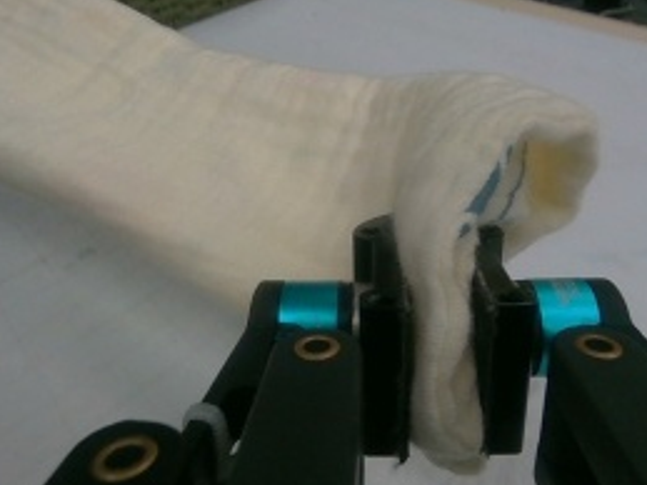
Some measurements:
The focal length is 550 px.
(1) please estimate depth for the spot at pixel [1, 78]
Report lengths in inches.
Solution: approximately 7.2 inches
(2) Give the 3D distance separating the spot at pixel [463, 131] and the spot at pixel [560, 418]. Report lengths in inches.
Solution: approximately 2.0 inches
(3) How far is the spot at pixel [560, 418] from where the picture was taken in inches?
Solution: approximately 2.6 inches
